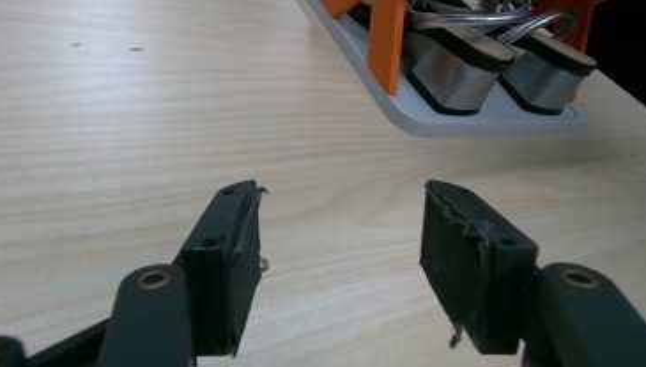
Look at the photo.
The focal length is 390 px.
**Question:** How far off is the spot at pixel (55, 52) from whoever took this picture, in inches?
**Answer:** 8.4 inches

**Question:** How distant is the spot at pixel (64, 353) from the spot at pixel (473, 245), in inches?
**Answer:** 2.9 inches

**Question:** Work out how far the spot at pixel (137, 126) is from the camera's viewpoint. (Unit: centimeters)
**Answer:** 19.9 centimeters

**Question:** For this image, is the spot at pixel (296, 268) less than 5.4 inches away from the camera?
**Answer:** no

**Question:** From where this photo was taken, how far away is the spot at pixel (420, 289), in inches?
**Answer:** 7.6 inches

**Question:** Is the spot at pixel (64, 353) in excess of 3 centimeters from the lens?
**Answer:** yes

